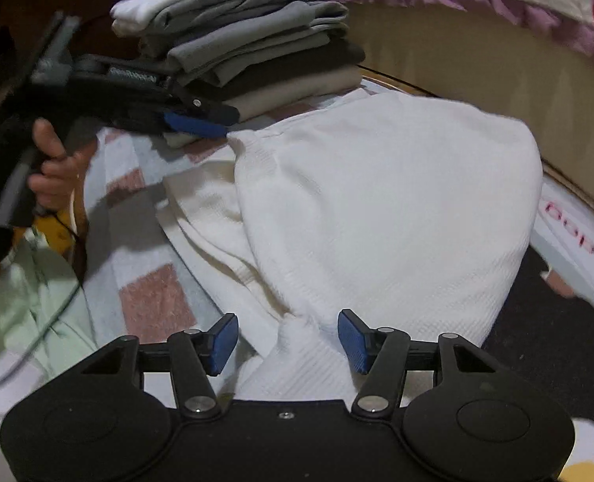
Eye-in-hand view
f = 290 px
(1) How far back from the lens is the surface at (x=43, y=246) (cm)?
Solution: 24.2cm
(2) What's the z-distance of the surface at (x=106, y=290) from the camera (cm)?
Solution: 20.8cm
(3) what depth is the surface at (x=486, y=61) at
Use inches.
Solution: 12.4in
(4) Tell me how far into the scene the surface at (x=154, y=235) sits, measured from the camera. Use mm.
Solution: 249mm
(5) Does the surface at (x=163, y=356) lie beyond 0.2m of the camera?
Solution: No
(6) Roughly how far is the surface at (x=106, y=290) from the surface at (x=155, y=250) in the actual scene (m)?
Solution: 0.056m
